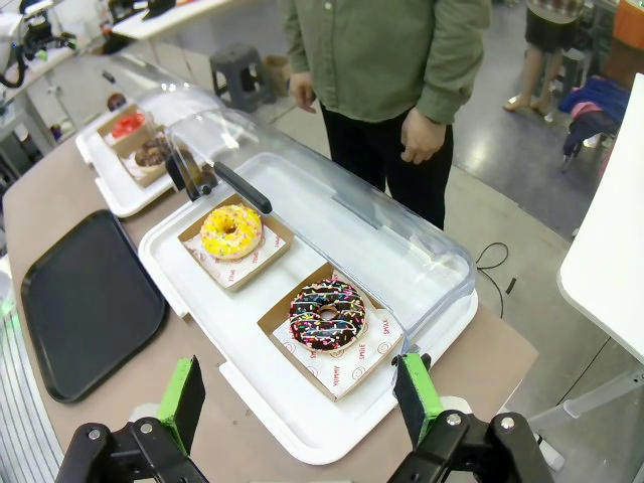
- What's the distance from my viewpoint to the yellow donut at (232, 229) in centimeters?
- about 53.1 centimetres
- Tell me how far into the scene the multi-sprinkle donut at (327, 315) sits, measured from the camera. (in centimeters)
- about 41.7 centimetres
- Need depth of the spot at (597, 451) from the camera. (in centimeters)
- about 90.9 centimetres
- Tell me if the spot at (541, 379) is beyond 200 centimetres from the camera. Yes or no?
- no
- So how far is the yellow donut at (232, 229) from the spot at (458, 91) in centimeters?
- about 47.1 centimetres
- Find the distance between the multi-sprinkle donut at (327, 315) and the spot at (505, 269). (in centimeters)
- about 125.2 centimetres
